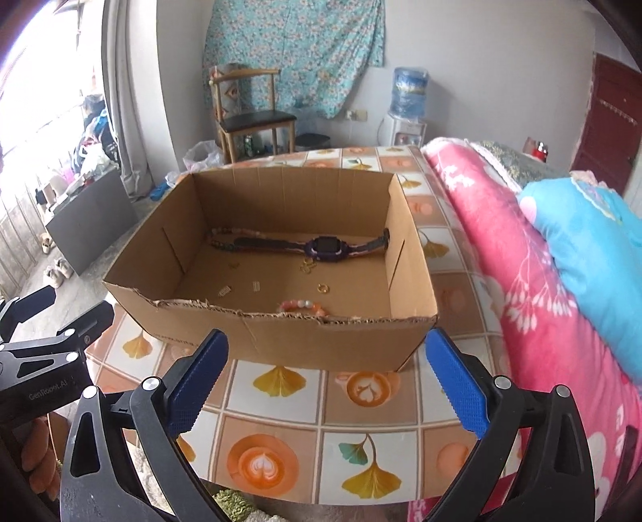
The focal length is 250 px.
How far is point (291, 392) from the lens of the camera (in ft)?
0.64

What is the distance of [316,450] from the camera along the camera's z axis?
0.524 ft

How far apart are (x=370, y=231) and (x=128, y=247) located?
293 millimetres

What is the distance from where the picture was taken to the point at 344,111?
1.58m

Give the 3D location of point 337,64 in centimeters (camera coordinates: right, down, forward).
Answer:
(6.2, -141.4, 132.9)

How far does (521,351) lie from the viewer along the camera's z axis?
0.707ft

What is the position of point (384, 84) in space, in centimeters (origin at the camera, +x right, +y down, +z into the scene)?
(41.2, -131.5, 142.8)

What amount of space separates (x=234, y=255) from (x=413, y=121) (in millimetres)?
1601

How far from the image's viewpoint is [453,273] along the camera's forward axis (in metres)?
0.28

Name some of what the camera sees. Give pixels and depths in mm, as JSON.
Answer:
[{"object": "open brown cardboard box", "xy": [281, 341], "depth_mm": 166}]

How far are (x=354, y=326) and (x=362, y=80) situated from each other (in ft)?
6.12

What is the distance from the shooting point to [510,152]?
0.47 m

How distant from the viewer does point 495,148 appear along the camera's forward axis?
486 mm

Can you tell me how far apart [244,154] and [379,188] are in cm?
160.8

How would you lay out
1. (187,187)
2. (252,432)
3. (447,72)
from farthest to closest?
(447,72) > (187,187) > (252,432)

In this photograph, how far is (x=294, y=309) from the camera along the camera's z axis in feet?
0.83

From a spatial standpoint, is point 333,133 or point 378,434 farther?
point 333,133

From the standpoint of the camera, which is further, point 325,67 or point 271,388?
point 325,67
